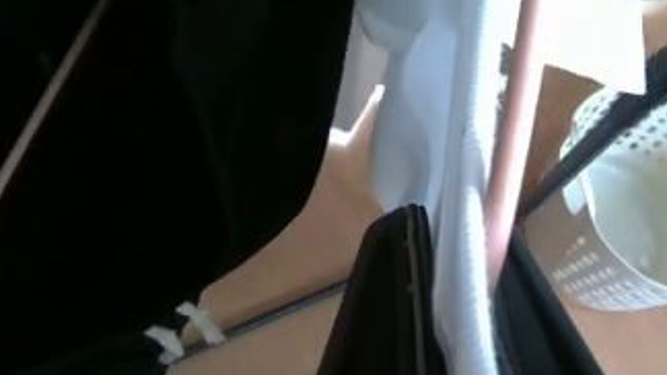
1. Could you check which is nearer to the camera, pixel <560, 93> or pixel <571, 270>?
Pixel <571, 270>.
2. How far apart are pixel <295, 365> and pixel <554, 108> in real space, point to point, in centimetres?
About 72.1 cm.
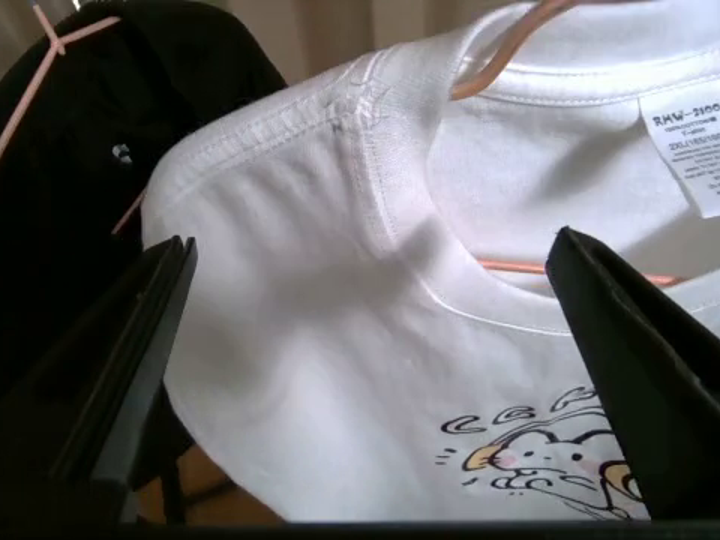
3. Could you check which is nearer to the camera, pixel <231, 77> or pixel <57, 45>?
Pixel <57, 45>.
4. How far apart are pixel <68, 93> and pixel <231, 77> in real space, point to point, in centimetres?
About 15.2 cm.
